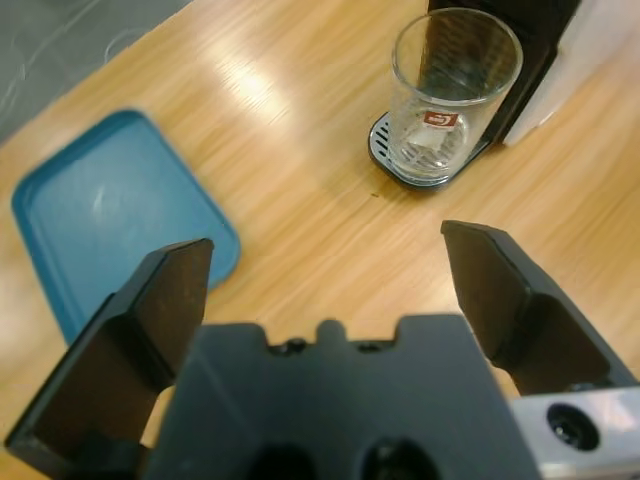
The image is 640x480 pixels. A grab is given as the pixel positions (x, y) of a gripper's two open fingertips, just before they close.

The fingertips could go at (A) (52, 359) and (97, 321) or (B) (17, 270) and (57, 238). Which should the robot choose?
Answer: B

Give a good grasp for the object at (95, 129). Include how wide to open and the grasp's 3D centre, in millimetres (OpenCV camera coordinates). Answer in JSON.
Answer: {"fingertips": [[24, 264], [48, 242]], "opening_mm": 32, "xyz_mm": [-286, -6, 287]}

